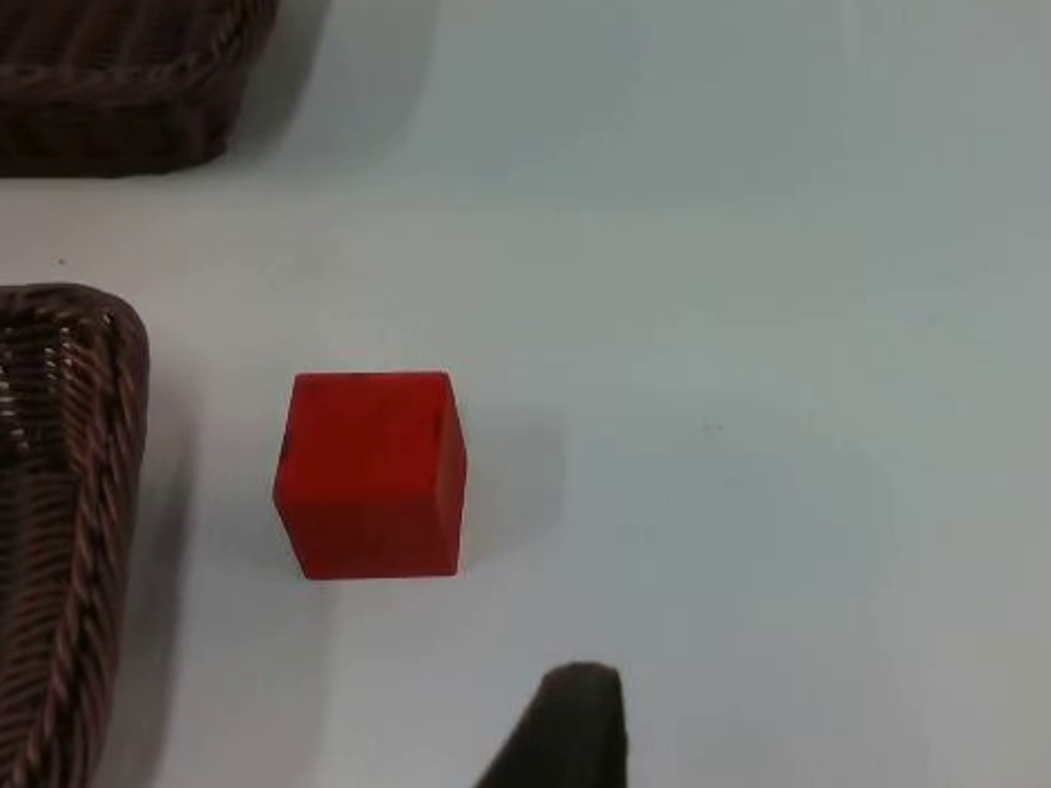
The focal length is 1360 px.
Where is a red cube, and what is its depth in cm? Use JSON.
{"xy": [373, 472], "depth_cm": 40.7}
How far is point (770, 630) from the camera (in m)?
0.43
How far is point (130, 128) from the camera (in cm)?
53.8
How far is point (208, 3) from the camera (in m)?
0.63
